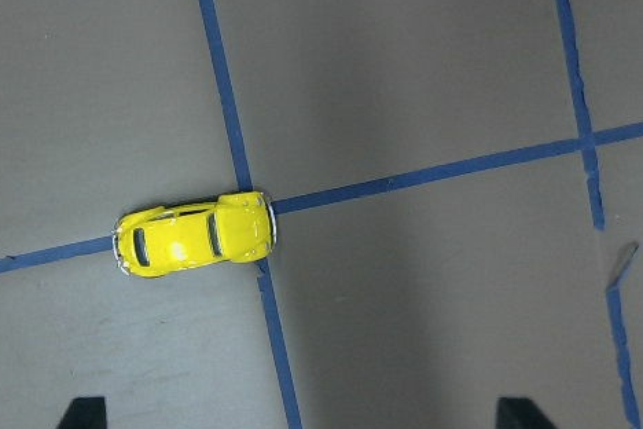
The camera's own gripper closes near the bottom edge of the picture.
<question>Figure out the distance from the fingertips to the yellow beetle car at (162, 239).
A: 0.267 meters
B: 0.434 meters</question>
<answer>A: 0.267 meters</answer>
